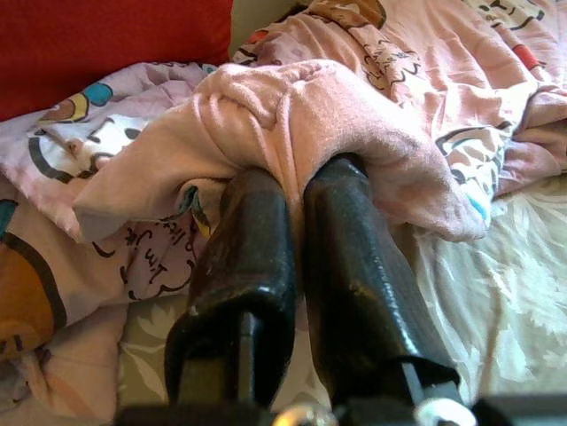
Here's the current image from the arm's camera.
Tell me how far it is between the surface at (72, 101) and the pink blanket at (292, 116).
The surface at (72, 101) and the pink blanket at (292, 116) are 45.1 centimetres apart.

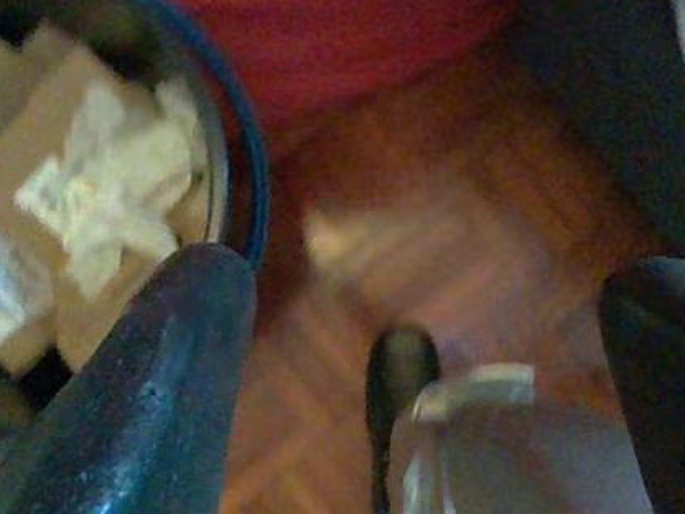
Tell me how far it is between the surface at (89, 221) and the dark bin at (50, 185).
The surface at (89, 221) and the dark bin at (50, 185) are 3.9 centimetres apart.

